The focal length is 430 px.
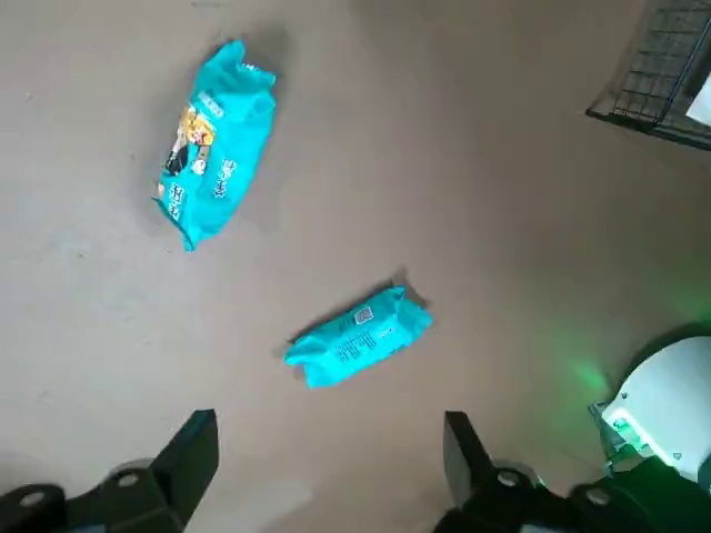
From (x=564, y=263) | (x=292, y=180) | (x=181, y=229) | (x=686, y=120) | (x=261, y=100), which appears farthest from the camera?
(x=564, y=263)

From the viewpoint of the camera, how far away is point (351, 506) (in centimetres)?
55.1

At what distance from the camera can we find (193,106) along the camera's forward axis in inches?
9.47

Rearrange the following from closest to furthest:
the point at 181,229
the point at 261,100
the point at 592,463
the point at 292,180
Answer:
the point at 261,100, the point at 181,229, the point at 292,180, the point at 592,463

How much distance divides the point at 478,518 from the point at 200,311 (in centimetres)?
31.5

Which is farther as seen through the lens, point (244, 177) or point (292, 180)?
point (292, 180)

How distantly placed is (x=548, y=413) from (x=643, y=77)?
38.9 cm

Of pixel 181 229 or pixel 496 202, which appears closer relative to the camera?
pixel 181 229

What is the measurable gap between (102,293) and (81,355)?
0.220 ft

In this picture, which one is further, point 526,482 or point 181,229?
point 181,229

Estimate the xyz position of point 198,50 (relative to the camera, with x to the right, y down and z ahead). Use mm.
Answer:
(-97, -133, 261)

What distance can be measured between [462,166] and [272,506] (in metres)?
0.450

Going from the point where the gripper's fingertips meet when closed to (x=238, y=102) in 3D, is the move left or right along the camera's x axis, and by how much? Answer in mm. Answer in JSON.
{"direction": "left", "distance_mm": 57}

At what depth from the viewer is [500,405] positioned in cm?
50.5

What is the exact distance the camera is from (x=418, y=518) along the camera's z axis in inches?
23.68

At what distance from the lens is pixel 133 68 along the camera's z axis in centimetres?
25.9

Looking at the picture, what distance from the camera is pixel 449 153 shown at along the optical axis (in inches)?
12.90

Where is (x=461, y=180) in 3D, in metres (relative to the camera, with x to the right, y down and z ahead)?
(0.083, -0.070, 0.341)

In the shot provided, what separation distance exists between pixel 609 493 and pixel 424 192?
272 millimetres

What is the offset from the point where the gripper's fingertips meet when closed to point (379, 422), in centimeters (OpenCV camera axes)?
(3.3, 11.6, 32.0)

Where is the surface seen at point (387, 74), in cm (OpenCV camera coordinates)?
(2.0, -13.1, 28.9)

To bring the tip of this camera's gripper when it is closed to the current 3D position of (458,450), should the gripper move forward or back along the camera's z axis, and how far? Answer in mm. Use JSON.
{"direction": "back", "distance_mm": 40}

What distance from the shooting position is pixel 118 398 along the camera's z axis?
38.5 centimetres

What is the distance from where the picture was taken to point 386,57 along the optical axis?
0.283m

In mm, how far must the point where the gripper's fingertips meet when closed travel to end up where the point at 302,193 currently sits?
201

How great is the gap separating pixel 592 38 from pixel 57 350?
0.474m

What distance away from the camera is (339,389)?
43.6 centimetres
